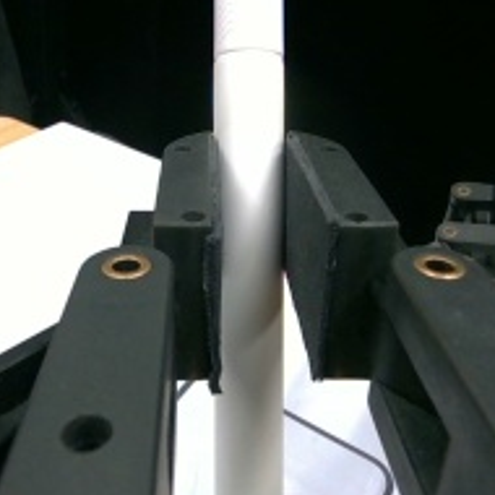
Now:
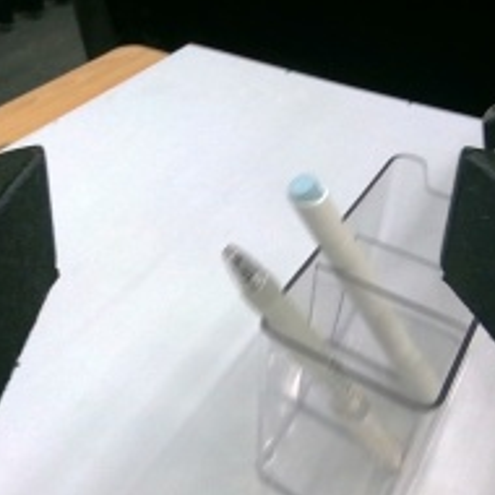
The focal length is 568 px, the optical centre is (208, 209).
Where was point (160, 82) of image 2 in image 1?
[15, 163]
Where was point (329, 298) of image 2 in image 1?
out of view
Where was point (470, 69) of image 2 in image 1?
[383, 166]
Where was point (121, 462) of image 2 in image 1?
out of view
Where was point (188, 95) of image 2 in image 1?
[44, 183]
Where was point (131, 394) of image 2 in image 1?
out of view
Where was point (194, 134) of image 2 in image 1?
[34, 236]
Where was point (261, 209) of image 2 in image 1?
hidden
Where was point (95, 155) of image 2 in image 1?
out of view
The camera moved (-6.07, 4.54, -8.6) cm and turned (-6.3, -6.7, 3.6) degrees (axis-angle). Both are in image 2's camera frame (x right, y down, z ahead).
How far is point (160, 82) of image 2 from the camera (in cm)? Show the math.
Same point in image 1: (15, 163)
Lens distortion: small
With the camera's turn undone = (15, 163) rotated by (6.3, 6.7, -3.6) degrees = (80, 112)
Parallax in x = 80 - 160 = -80 px
Pixels from centre = 80 - 208 = -128 px
Depth = (focal length * move right - pixels from centre * move ahead) / parallax = (568 * (-6.07) - (-128) * (-8.6)) / (-80) = (-3447.76 - 1100.8) / (-80) = -4548.56 / (-80) = 56.9 cm
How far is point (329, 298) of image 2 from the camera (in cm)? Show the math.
Same point in image 1: out of view, so can't triangulate
Estimated depth ~ 22.4 cm
